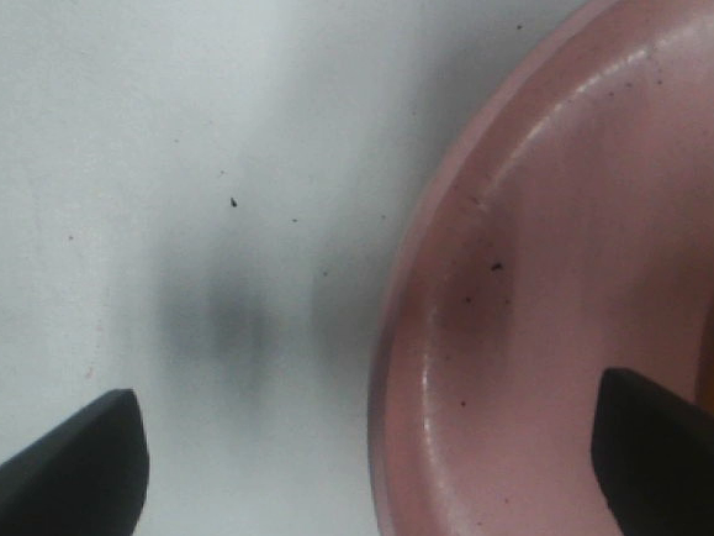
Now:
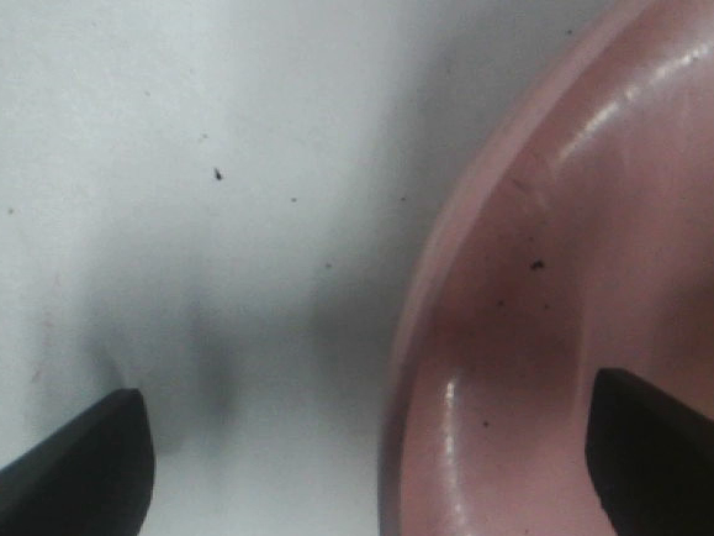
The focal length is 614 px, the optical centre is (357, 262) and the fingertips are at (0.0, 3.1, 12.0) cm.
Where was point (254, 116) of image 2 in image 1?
[261, 156]
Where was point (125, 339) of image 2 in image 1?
[161, 339]
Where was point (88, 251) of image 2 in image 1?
[131, 267]
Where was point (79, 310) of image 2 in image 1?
[124, 316]
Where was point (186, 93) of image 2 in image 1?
[207, 139]
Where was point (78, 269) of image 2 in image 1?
[123, 283]
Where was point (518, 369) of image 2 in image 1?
[488, 354]
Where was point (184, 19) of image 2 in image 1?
[205, 83]
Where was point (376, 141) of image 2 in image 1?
[360, 170]
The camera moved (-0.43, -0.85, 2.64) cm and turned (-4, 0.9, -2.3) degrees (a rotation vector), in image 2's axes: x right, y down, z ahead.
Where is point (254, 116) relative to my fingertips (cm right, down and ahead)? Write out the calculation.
Same point in image 1: (261, 156)
Lens distortion: small
Corrected for the turn = (261, 156) rotated by (4, -0.9, 2.3) degrees = (255, 107)
Disparity in y = 107 - 116 = -9 px, too small to triangulate
Depth by eye ≈ 11.2 cm
Right of the camera = (x - centre x) · depth / focal length = (254 - 357) · 11.2 / 614 = -1.9 cm
Down from the camera = (y - centre y) · depth / focal length = (116 - 262) · 11.2 / 614 = -2.7 cm
From the fingertips = (right, down, depth) - fingertips = (-1.9, -2.7, 11.2) - (0.0, 3.1, 12.0) = (-1.9, -5.8, -0.8) cm
Would closing now pinch that exact spot? no
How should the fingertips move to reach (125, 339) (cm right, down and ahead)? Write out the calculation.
Same point in image 1: (161, 339)
Lens distortion: small
Corrected for the turn = (161, 339) rotated by (4, -0.9, 2.3) degrees = (149, 288)
Disparity in y = 288 - 339 = -51 px
Pixels from centre = 288 - 262 = 26 px
Depth = (focal length · move down - pixels from centre · move ahead) / disparity = (614 · (-0.85) - 26 · 2.64) / (-51) = (-521.9 - 68.64) / (-51) = -590.54 / (-51) = 11.6 cm
Right of the camera = (x - centre x) · depth / focal length = (125 - 357) · 11.6 / 614 = -4.4 cm
Down from the camera = (y - centre y) · depth / focal length = (339 - 262) · 11.6 / 614 = 1.5 cm
From the fingertips = (right, down, depth) - fingertips = (-4.4, 1.5, 11.6) - (0.0, 3.1, 12.0) = (-4.4, -1.6, -0.4) cm
Would closing now pinch that exact spot? maybe
